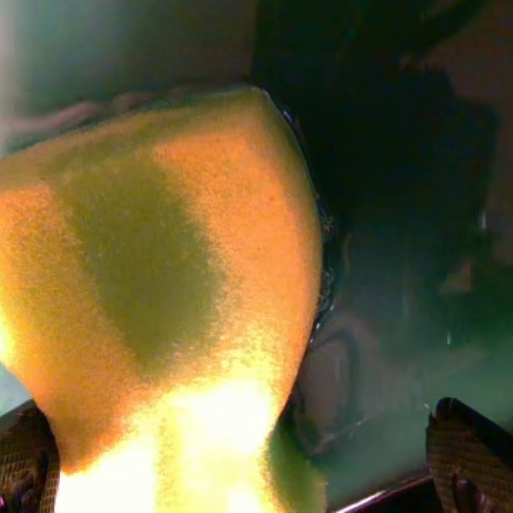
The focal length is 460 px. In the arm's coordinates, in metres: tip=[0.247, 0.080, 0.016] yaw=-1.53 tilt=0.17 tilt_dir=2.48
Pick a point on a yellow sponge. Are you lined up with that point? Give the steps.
Yellow sponge: pixel (143, 285)
Spot straight below the gripper: (241, 420)
Error right in the image ≈ -0.016 m
Error up in the image ≈ 0.034 m
Image right, in the arm's axes = (cos(yaw), sin(yaw)) = (cos(-1.53), sin(-1.53)) = (0.041, -0.999)
Image up, in the arm's axes = (-sin(yaw), cos(yaw)) = (0.999, 0.041)
Move = error right × image right + error up × image up = -0.016 × (0.041, -0.999) + 0.034 × (0.999, 0.041) = (0.033, 0.017) m
Target = tip + move = (0.247, 0.080) + (0.033, 0.017) = (0.280, 0.097) m
Length of the move = √(0.033² + 0.017²) = 0.037 m
Lined up (within 0.02 m)? 0.037 ≥ 0.02, so no
